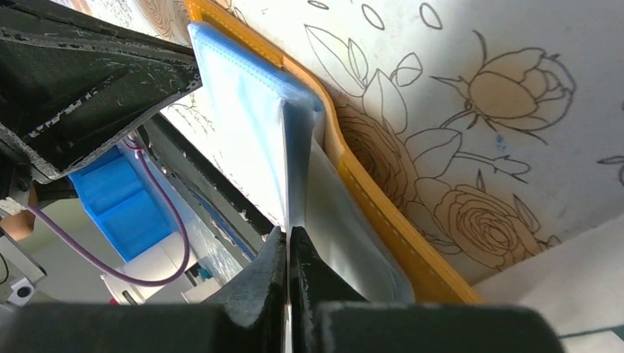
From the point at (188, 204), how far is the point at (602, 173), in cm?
41.5 cm.
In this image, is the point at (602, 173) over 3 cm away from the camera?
Yep.
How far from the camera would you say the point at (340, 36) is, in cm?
10.2 cm.
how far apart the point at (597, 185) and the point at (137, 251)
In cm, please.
85.0 cm.
